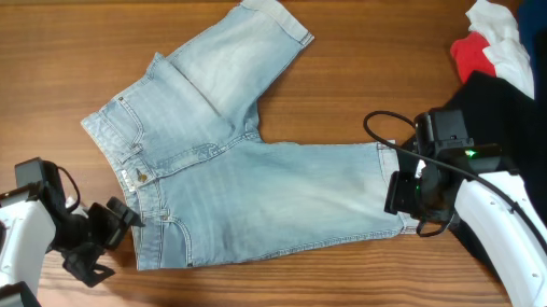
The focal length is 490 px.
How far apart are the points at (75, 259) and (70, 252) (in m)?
0.053
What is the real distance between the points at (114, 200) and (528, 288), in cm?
60.9
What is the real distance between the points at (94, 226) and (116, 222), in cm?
3.4
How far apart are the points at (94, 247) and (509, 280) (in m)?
0.566
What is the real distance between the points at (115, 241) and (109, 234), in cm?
1.8
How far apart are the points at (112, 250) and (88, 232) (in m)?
0.059
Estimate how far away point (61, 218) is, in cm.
65.2
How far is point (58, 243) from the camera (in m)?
0.690
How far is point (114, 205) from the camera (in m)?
0.808
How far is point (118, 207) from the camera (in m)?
0.795
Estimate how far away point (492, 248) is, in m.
0.516
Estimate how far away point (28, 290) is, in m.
0.440
